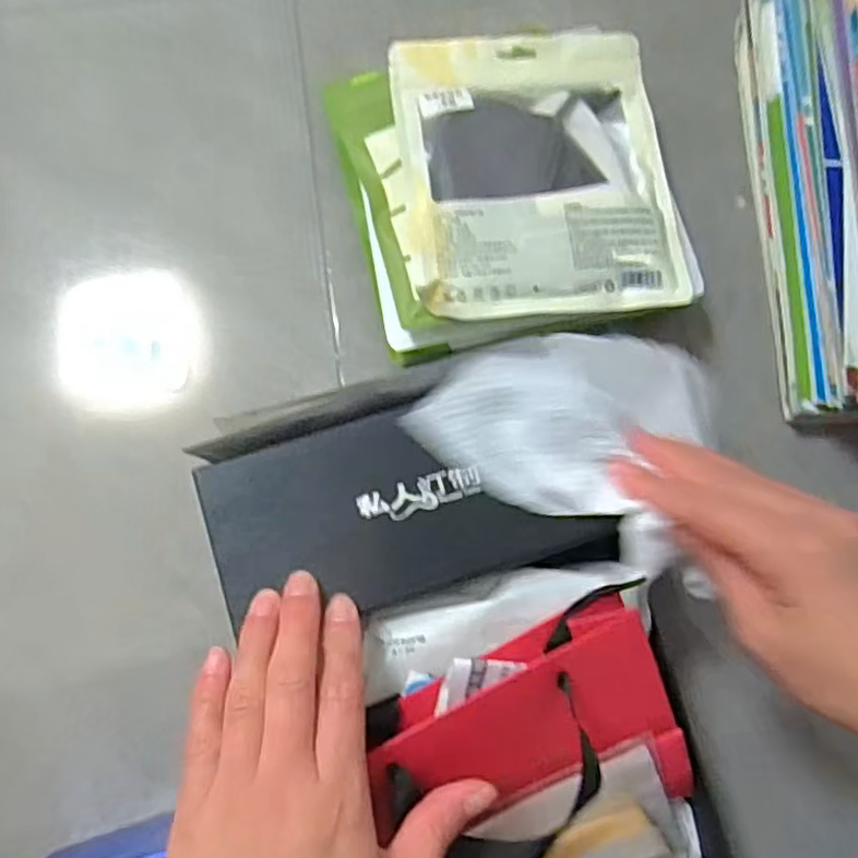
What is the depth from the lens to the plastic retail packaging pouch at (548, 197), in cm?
42.1
